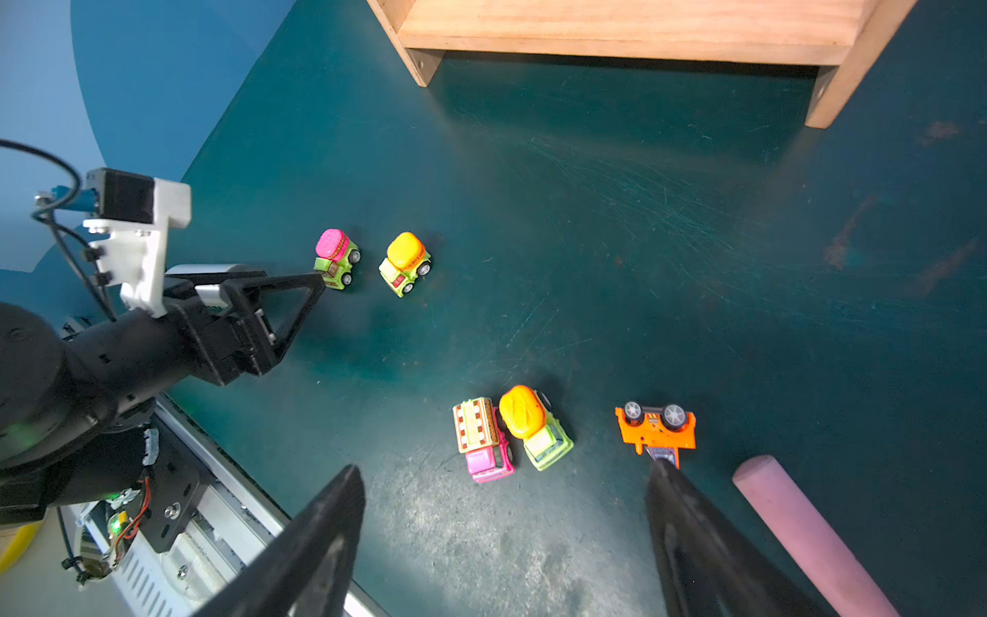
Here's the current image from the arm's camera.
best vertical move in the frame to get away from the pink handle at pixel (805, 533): up
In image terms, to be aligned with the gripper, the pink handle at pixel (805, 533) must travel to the left.
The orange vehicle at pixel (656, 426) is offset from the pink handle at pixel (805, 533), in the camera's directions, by 6.0 cm left, 3.8 cm up and 3.3 cm forward.
